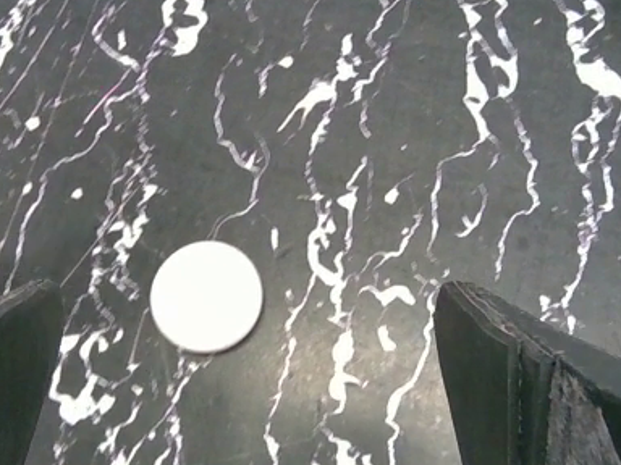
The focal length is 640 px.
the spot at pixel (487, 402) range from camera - 117 millimeters
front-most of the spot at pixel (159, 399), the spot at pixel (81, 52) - the spot at pixel (159, 399)
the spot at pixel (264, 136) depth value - 318 millimeters
